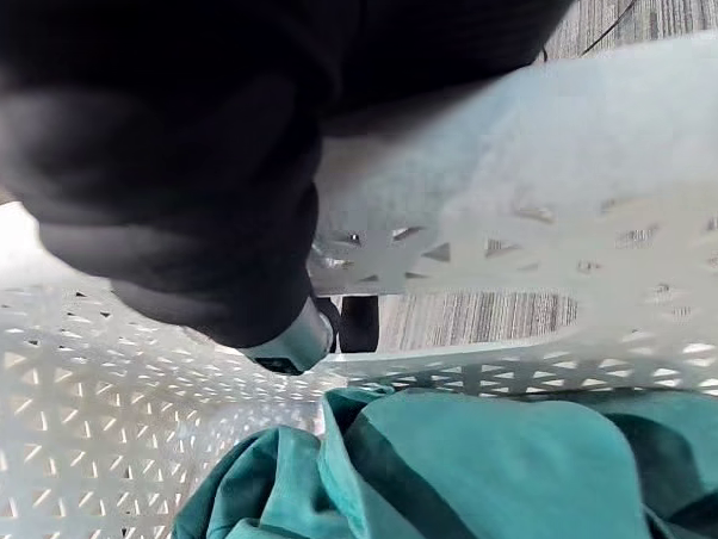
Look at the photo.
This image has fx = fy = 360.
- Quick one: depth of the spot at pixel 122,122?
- 0.039 metres
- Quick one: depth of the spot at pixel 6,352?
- 0.163 metres
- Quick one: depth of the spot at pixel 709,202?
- 0.064 metres
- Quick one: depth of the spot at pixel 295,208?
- 0.061 metres
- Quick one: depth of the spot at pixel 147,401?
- 0.223 metres
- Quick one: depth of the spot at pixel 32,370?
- 0.171 metres
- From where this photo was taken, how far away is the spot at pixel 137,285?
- 0.062 metres
